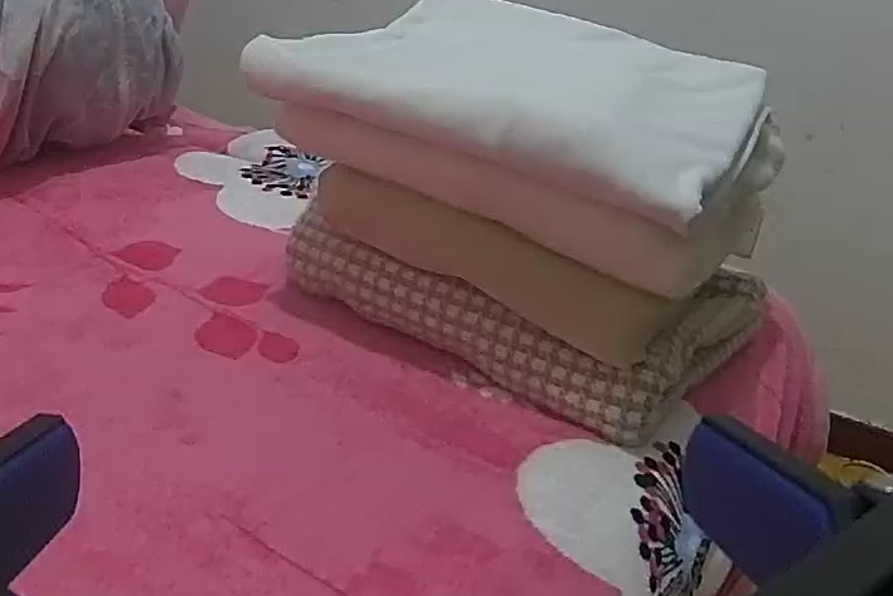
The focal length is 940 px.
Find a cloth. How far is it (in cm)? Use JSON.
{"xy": [600, 113], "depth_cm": 49.8}
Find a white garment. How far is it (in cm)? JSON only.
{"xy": [656, 260], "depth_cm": 48.1}
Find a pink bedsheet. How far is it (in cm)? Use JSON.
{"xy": [307, 493], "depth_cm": 44.6}
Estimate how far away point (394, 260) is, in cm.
59.4
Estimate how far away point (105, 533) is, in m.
0.39
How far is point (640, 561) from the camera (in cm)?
45.6
